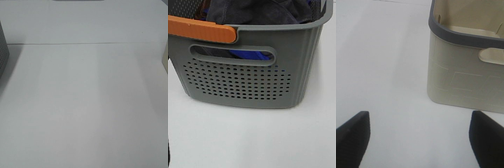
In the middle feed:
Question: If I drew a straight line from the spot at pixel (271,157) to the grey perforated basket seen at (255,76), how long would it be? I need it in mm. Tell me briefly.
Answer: 132 millimeters or so.

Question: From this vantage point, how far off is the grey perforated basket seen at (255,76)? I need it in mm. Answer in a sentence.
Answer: It's 364 millimeters away.

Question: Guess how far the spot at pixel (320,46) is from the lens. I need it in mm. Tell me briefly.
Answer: Roughly 553 millimeters.

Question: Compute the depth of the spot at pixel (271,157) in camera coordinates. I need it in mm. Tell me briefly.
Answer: Estimated at 381 millimeters.

